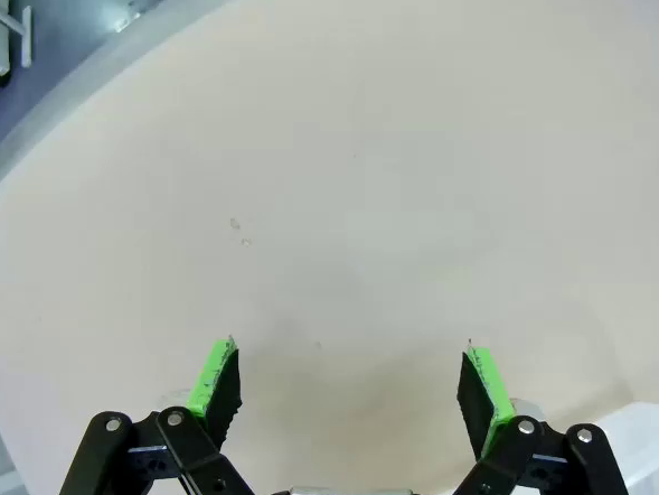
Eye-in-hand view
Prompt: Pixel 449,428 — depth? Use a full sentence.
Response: The z-distance from the camera to pixel 449,428 is 22.5cm.

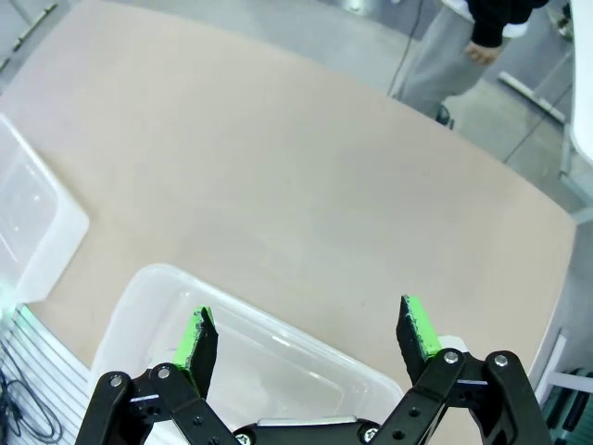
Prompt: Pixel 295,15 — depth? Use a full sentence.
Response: The z-distance from the camera to pixel 295,15 is 154.8cm.

